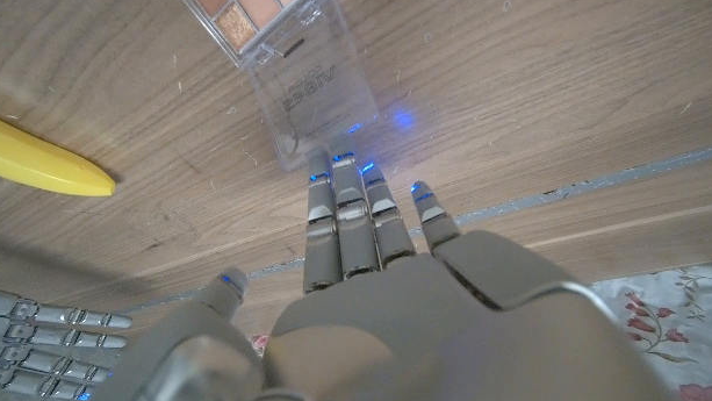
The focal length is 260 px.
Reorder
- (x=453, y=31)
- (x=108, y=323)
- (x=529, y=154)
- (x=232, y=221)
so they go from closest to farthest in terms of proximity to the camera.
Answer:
(x=453, y=31), (x=529, y=154), (x=232, y=221), (x=108, y=323)

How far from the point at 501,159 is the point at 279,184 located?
0.694ft

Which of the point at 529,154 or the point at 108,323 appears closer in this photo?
the point at 529,154

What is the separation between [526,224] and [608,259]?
0.591 feet

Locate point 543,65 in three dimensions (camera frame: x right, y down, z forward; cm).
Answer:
(12.7, -8.4, 18.4)

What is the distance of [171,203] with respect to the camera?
0.278 meters

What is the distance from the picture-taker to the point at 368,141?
0.740ft

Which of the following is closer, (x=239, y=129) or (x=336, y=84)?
(x=336, y=84)

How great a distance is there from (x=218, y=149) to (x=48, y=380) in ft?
1.144

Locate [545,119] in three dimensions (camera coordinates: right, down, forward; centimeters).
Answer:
(15.1, -5.9, 21.4)

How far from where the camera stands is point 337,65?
0.180 metres

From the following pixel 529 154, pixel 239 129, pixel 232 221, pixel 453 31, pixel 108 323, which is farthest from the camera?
pixel 108 323

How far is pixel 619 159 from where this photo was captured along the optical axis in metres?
0.247

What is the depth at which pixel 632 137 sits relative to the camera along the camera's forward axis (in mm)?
230

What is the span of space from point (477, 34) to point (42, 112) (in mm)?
324

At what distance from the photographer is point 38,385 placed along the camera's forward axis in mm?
289

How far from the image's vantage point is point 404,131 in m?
0.219

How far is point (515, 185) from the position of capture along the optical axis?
268 mm

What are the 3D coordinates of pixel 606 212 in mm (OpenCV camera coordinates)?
(285, 13, 304)

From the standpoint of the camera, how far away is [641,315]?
1.286 feet

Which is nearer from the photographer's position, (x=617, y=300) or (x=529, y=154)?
(x=529, y=154)

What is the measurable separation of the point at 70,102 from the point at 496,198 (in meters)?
0.383

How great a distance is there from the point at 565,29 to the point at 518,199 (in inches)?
6.20
